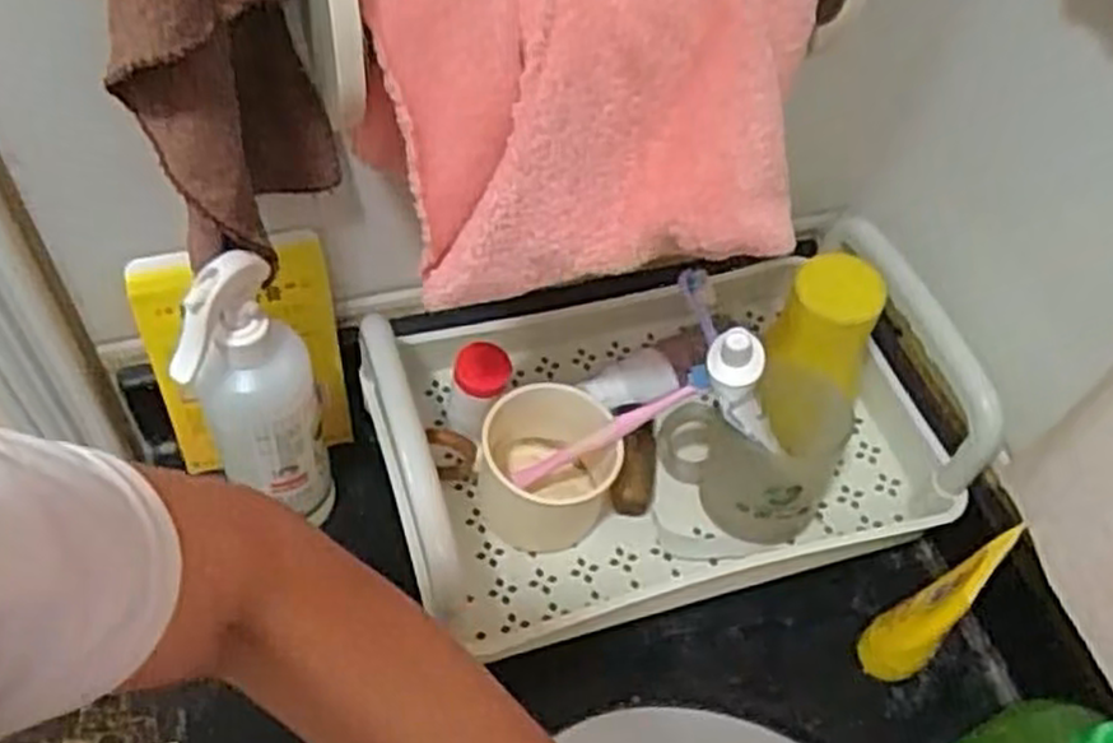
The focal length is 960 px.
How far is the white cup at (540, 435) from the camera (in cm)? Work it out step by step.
Edges: (549, 382), (549, 554)
True size ≈ 11.0 cm
Apparent size = 554 − 382 = 172 px
Distance = focal length × true size ÷ apparent size = 960 × 11.0 ÷ 172 = 61.4 cm
